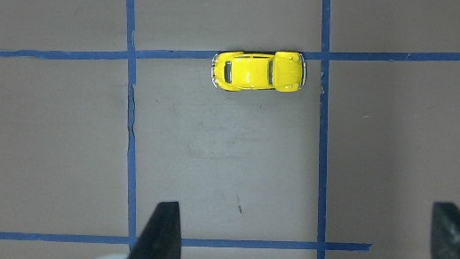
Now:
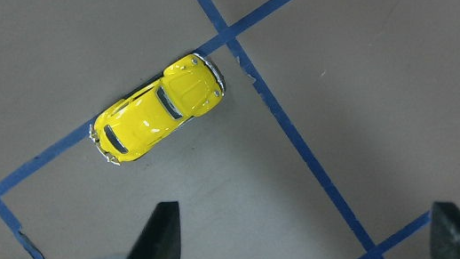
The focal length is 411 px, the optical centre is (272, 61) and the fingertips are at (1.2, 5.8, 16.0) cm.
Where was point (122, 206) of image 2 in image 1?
[197, 112]
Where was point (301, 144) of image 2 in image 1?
[324, 148]
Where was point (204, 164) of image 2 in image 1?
[260, 120]
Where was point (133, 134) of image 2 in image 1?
[238, 76]
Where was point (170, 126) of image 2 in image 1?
[261, 85]
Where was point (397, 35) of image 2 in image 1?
[424, 123]
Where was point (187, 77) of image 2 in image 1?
[289, 65]
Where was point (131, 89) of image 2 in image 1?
[251, 49]
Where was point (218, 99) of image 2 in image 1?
[296, 88]
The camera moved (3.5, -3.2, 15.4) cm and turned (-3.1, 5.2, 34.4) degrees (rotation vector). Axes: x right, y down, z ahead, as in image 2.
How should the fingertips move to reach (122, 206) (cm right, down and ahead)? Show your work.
In image 1: (197, 112)
Lens distortion: small
Corrected for the turn = (197, 112) rotated by (3.1, -5.2, -34.4) degrees = (197, 136)
Parallax in x = 197 - 122 = 75 px
Pixels from centre = 197 - 272 = -75 px
Depth = (focal length * move right - pixels from centre * move ahead) / parallax = (411 * 3.5 - (-75) * 15.4) / 75 = (1438.5 - (-1155)) / 75 = 2593.5 / 75 = 34.6 cm
Right of the camera = (x - centre x) * depth / focal length = (122 - 272) * 34.6 / 411 = -12.6 cm
Down from the camera = (y - centre y) * depth / focal length = (206 - 61) * 34.6 / 411 = 12.2 cm
From the fingertips = (right, down, depth) - fingertips = (-12.6, 12.2, 34.6) - (1.2, 5.8, 16.0) = (-13.8, 6.4, 18.6) cm
Between the fingers? no
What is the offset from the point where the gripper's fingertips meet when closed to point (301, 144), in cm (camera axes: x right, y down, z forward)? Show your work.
In image 1: (324, 148)
Lens distortion: small
Corrected for the turn = (324, 148) rotated by (3.1, -5.2, -34.4) degrees = (321, 93)
Parallax in y = 93 - 144 = -51 px
Pixels from centre = 93 - 61 = 32 px
Depth = (focal length * move down - pixels from centre * move ahead) / parallax = (411 * (-3.2) - 32 * 15.4) / (-51) = (-1315.2 - 492.8) / (-51) = -1808 / (-51) = 35.5 cm
Right of the camera = (x - centre x) * depth / focal length = (301 - 272) * 35.5 / 411 = 2.5 cm
Down from the camera = (y - centre y) * depth / focal length = (144 - 61) * 35.5 / 411 = 7.2 cm
From the fingertips = (right, down, depth) - fingertips = (2.5, 7.2, 35.5) - (1.2, 5.8, 16.0) = (1.3, 1.4, 19.5) cm
Between the fingers? no
